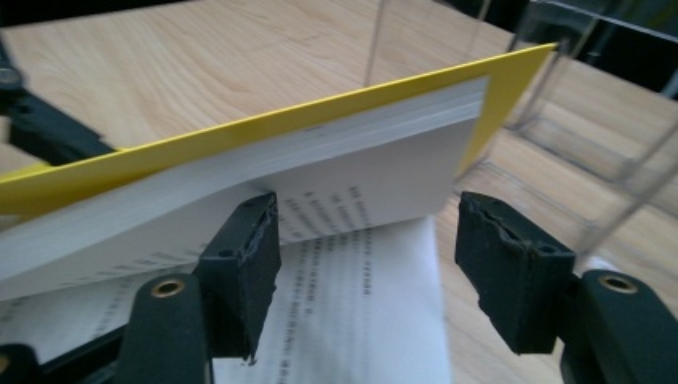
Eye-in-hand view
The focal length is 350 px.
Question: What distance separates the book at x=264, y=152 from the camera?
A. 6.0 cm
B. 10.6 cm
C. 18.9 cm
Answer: B. 10.6 cm

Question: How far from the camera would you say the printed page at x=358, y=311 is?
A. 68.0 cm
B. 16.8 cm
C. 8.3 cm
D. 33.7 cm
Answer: B. 16.8 cm

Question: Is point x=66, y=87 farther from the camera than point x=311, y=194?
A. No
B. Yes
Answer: B. Yes

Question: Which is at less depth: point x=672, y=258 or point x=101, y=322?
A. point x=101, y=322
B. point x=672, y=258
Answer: A. point x=101, y=322

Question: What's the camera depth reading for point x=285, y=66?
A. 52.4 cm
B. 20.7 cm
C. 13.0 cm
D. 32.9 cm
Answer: D. 32.9 cm

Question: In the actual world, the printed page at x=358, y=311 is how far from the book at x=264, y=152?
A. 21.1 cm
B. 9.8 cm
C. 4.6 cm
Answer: B. 9.8 cm

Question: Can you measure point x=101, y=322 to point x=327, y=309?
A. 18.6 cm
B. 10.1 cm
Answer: B. 10.1 cm

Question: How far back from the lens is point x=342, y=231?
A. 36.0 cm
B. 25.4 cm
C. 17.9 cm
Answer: C. 17.9 cm

